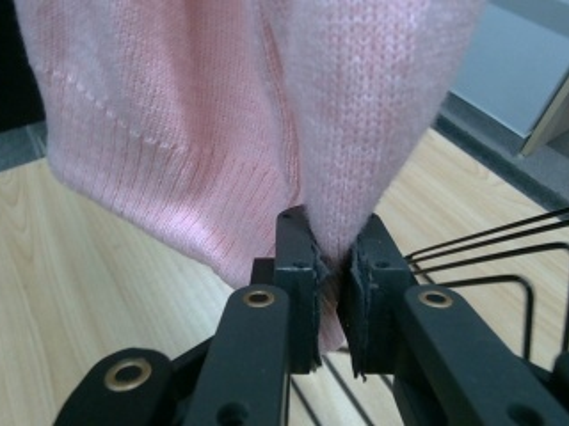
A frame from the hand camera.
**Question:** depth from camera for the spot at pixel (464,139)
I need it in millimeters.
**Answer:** ~1434 millimeters.

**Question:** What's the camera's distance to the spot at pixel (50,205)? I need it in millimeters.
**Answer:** ~404 millimeters.

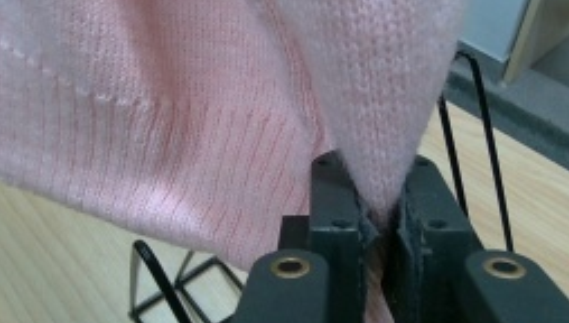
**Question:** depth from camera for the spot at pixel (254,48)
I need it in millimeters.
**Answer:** ~134 millimeters.

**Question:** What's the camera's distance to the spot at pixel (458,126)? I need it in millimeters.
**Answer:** ~436 millimeters.

